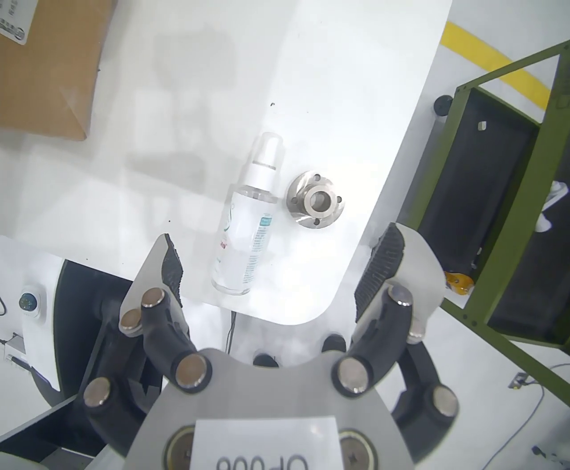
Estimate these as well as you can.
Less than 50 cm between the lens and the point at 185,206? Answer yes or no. yes
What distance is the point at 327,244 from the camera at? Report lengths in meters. About 0.222 m.
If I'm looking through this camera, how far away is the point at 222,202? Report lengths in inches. I'd say 8.3 in.
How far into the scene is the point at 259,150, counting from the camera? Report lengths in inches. The point at 259,150 sits about 7.7 in away.
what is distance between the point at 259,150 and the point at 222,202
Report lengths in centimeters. Around 6.2 cm.
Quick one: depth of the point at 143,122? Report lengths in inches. Somewhere near 7.6 in.
